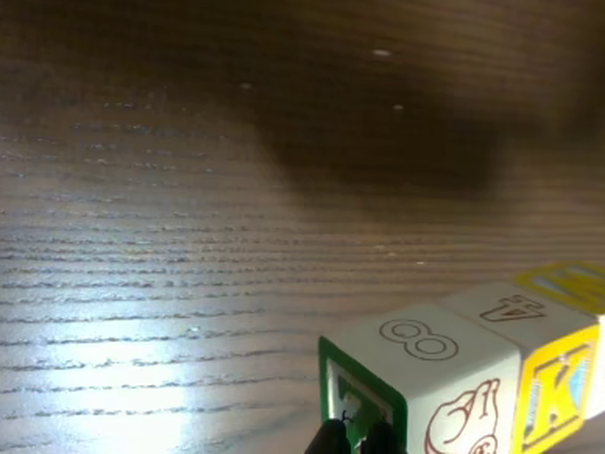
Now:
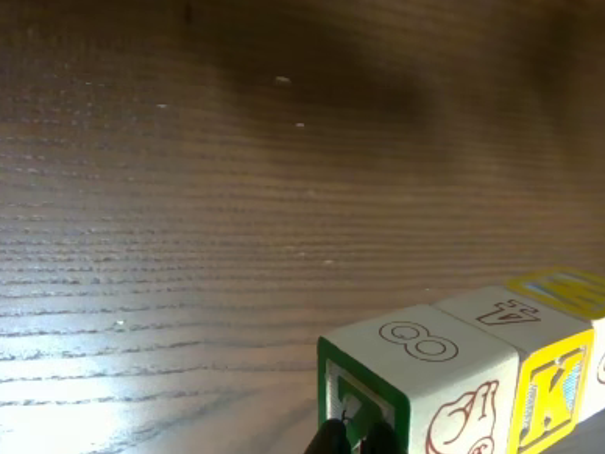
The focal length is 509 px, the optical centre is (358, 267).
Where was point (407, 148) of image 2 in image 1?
[515, 134]
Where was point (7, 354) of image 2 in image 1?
[76, 362]
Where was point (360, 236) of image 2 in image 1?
[457, 234]
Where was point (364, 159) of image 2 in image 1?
[466, 147]
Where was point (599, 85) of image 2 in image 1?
out of view
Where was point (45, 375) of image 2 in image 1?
[116, 384]
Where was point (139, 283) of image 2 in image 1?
[215, 286]
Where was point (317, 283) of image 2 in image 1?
[406, 286]
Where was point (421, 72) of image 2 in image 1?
[538, 44]
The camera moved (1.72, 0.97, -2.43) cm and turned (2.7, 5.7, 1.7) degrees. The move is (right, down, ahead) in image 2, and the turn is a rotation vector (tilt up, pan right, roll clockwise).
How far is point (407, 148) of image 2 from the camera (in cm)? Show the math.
In image 1: (515, 134)
Lens distortion: small
With the camera's turn undone = (515, 134) rotated by (-2.7, -5.7, -1.7) degrees = (456, 159)
Parallax in x = 456 - 407 = 49 px
Pixels from centre = 456 - 358 = 98 px
Depth = (focal length · move right - pixels from centre · move ahead) / parallax = (509 · 1.72 - 98 · (-2.43)) / 49 = (875.48 - (-238.14)) / 49 = 1113.62 / 49 = 22.7 cm
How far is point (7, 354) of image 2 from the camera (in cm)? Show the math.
In image 1: (76, 362)
Lens distortion: small
With the camera's turn undone = (76, 362) rotated by (-2.7, -5.7, -1.7) degrees = (6, 404)
Parallax in y = 404 - 354 = 50 px
Pixels from centre = 404 - 267 = 137 px
Depth = (focal length · move down - pixels from centre · move ahead) / parallax = (509 · 0.97 - 137 · (-2.43)) / 50 = (493.73 - (-332.91)) / 50 = 826.64 / 50 = 16.5 cm
